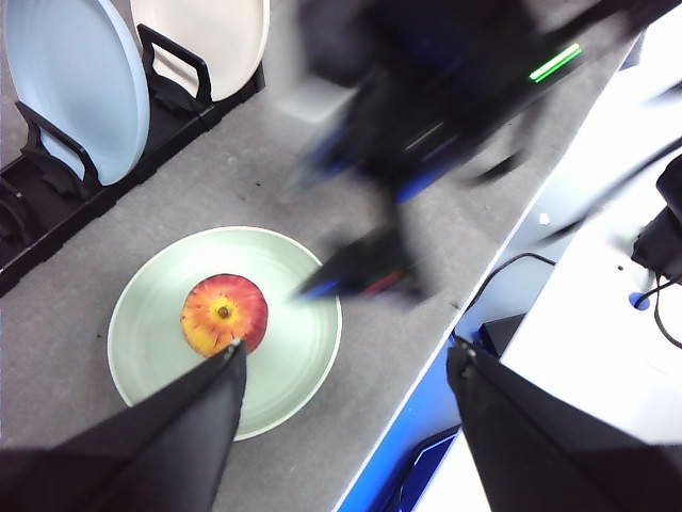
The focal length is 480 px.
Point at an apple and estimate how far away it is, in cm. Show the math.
Location: (226, 306)
Endpoints: (181, 319), (267, 310)
Span in pixels = √((267 − 181)² + (319 − 310)²) = 86 px
True span ≈ 6.9 cm
Distance from the camera = focal length × true span / span in pixels = 480 × 6.9 / 86 = 38.5 cm
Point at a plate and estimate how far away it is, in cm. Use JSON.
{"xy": [150, 354], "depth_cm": 42.8}
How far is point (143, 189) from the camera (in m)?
0.527
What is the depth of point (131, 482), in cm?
7.6
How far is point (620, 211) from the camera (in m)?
0.526
